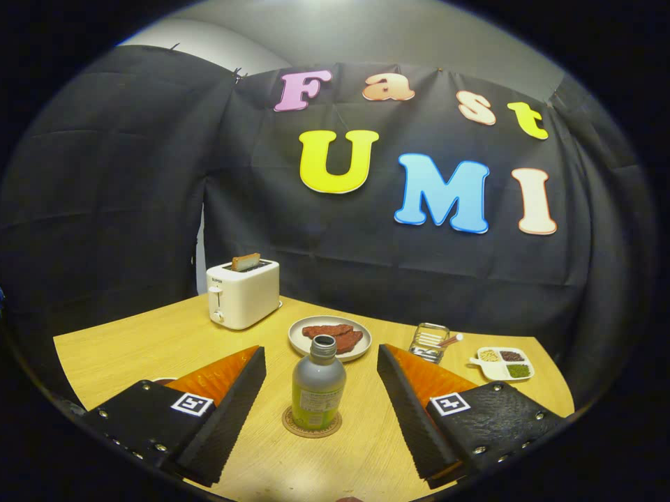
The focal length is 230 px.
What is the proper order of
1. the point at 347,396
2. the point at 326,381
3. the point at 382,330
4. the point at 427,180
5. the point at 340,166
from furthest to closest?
1. the point at 340,166
2. the point at 427,180
3. the point at 382,330
4. the point at 347,396
5. the point at 326,381

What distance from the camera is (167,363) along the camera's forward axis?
1.026 ft

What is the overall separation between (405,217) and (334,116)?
0.579 meters

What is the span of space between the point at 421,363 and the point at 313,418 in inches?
7.24

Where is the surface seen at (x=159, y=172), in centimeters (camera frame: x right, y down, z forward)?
(-79.3, -42.7, 75.7)

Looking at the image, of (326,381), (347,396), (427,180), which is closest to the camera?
(326,381)

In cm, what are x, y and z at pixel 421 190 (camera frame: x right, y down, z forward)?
(28.9, -23.3, 70.5)

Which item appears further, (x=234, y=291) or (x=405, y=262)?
(x=405, y=262)

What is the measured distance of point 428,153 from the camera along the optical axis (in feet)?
2.257

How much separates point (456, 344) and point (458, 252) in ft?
1.096

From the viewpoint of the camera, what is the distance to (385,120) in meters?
0.737

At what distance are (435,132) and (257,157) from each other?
77.6 centimetres

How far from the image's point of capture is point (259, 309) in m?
0.572

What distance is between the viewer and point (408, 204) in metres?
0.722

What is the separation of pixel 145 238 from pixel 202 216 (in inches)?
14.42

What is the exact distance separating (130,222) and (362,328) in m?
1.004

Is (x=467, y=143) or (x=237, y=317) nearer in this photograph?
(x=237, y=317)

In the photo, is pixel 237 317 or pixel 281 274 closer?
pixel 237 317

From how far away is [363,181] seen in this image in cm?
77.6

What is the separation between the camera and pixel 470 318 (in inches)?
25.15

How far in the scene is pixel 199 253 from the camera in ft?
3.521

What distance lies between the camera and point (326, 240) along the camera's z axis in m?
0.835

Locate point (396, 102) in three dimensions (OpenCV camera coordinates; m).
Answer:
(0.257, -0.697, 0.714)
